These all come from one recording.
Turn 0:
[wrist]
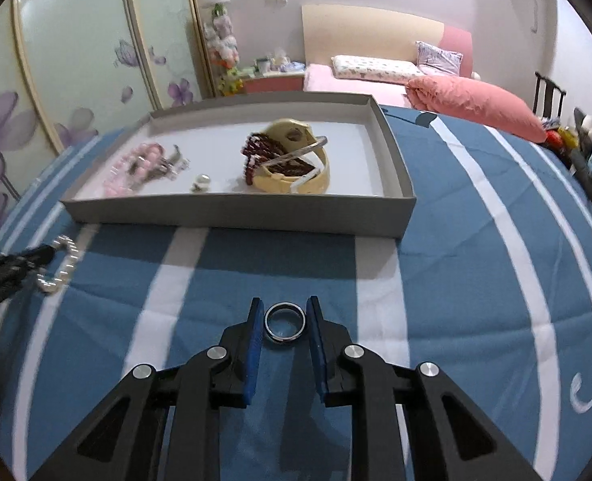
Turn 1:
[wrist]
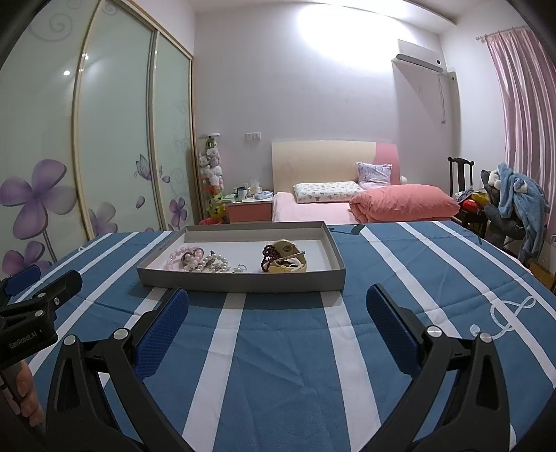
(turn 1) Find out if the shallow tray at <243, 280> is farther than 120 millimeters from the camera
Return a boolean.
True
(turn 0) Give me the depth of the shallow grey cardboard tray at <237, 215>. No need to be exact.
Roughly 155 millimeters from the viewpoint.
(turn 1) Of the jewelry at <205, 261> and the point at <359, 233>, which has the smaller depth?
The jewelry at <205, 261> is closer.
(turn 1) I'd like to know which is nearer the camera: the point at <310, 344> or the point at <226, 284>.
The point at <310, 344> is the nearer one.
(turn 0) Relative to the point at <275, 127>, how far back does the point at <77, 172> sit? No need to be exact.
By about 94 millimeters.
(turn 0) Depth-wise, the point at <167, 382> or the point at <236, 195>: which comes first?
The point at <167, 382>, by the look of it.
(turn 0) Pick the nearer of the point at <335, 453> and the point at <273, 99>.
Should be the point at <335, 453>.
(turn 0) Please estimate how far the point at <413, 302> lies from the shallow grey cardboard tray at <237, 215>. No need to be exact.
That's roughly 119 millimeters.
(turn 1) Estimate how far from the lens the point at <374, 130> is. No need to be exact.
It's about 2091 millimeters away.
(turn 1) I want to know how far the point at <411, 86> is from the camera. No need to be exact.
Looks like 1869 millimeters.
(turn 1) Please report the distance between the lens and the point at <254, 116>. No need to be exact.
Depth: 2090 millimeters.
